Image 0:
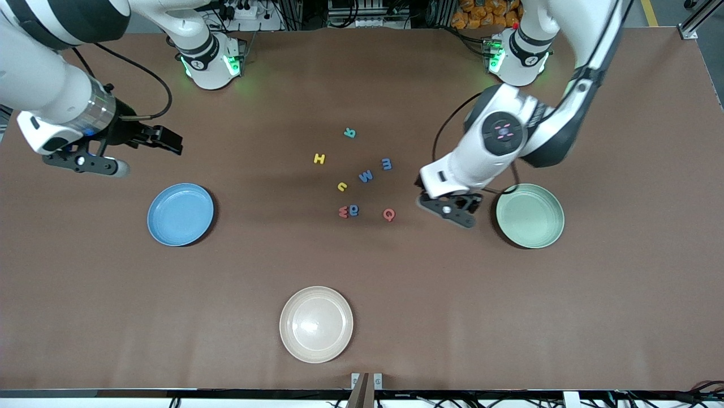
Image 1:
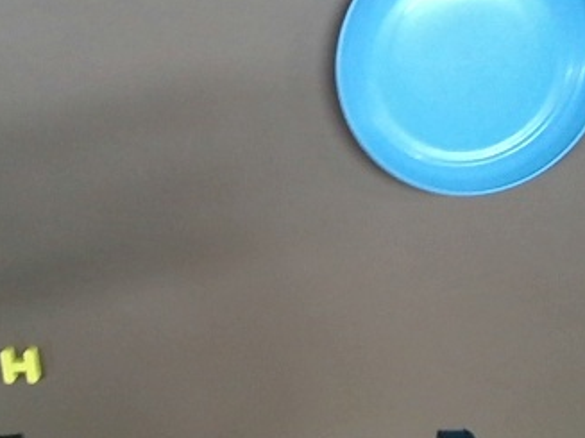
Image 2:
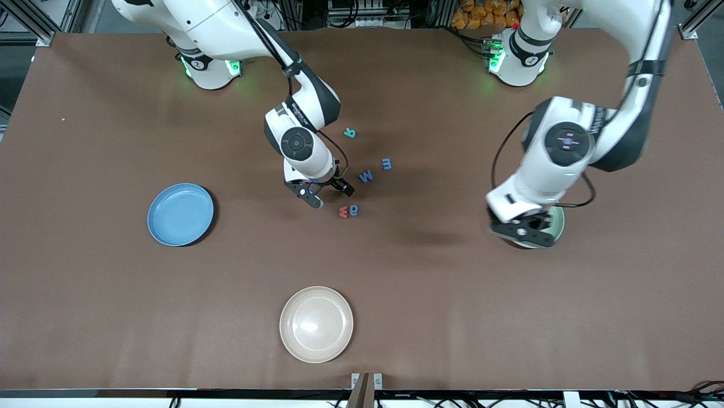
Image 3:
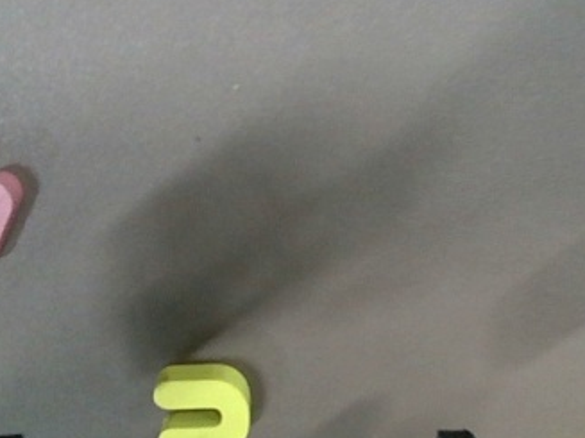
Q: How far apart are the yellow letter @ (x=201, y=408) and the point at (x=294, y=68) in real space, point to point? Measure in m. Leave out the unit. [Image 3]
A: 0.094
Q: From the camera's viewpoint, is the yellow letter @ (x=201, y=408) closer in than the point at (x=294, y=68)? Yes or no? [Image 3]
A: No.
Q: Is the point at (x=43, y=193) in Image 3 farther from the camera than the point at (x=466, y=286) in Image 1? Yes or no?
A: No.
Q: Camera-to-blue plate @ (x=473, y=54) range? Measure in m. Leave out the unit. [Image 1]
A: 0.511
